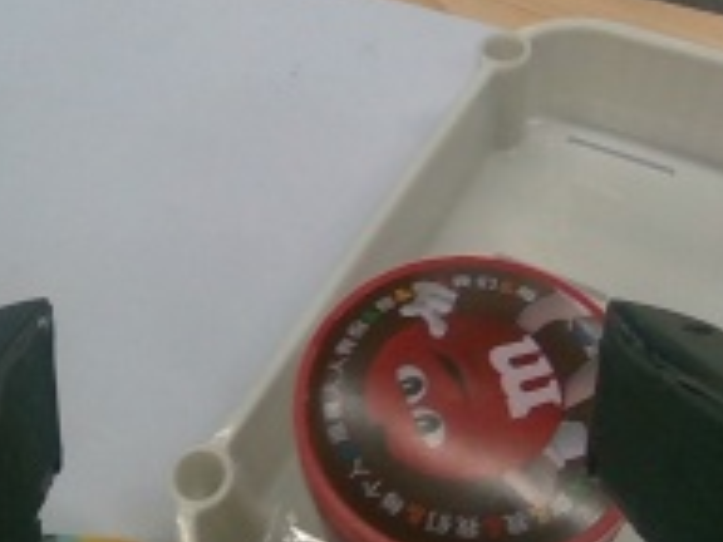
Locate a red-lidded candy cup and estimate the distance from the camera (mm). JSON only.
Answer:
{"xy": [453, 419], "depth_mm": 147}

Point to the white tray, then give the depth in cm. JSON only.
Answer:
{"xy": [514, 62], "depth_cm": 26.1}

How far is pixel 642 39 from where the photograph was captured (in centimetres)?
25.9

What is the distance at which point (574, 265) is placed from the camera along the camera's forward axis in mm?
258

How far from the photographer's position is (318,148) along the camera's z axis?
298 mm

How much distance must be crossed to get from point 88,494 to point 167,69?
7.07 inches

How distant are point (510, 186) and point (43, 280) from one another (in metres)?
0.160

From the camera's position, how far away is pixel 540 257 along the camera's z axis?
0.854 ft

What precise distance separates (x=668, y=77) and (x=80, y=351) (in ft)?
0.657

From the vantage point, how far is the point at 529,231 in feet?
0.873

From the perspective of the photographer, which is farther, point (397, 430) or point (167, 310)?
point (167, 310)

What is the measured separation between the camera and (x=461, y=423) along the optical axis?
0.146 meters

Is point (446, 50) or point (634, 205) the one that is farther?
point (446, 50)

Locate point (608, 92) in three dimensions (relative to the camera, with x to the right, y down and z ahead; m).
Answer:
(0.077, -0.057, 0.276)

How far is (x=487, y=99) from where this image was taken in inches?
10.40

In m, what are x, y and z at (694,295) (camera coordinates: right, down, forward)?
(0.094, 0.007, 0.249)

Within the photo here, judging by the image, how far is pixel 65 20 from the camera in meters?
0.355

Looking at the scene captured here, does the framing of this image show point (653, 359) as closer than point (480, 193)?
Yes

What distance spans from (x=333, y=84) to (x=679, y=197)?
12.8cm
